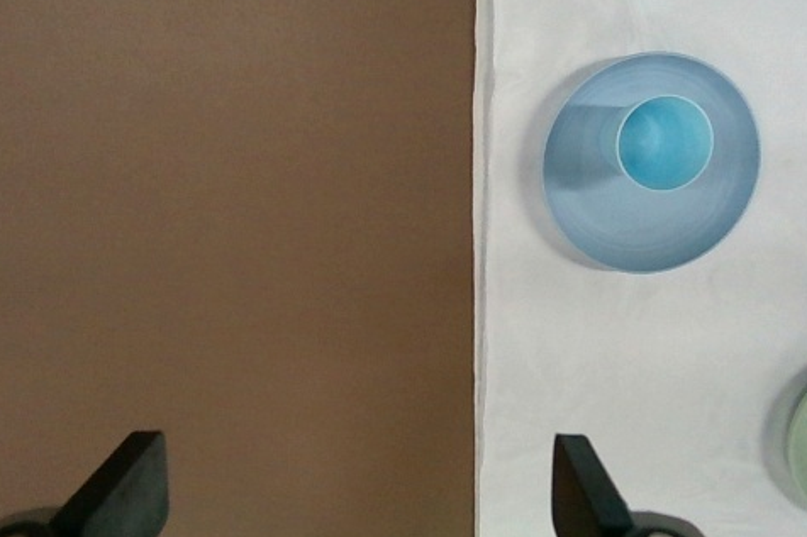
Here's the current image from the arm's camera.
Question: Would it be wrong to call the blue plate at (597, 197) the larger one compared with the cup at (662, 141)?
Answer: no

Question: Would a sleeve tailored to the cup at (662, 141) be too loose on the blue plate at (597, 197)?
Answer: no

